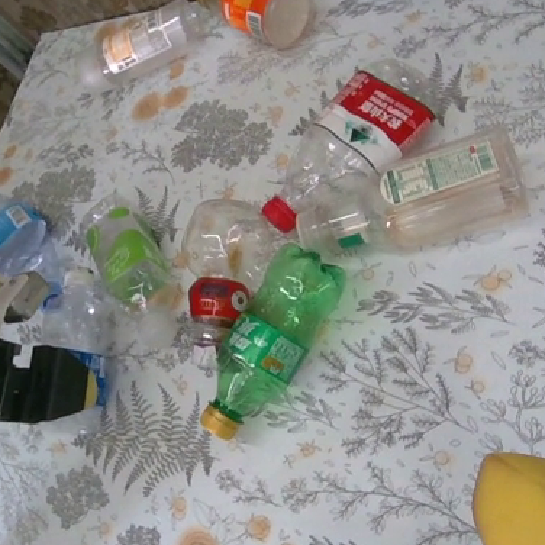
Using clock directions with 12 straight ahead, is the red-and-white-labelled bottle located at (374, 121) nearer 3 o'clock or 9 o'clock for someone in front of the camera facing it? Return JSON.
Answer:
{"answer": "9 o'clock"}
Would it be a mistake to describe the red-and-white-labelled bottle located at (374, 121) as being to the left of the green bottle located at (277, 329) in this photo? Return JSON.
Answer:
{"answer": "yes"}
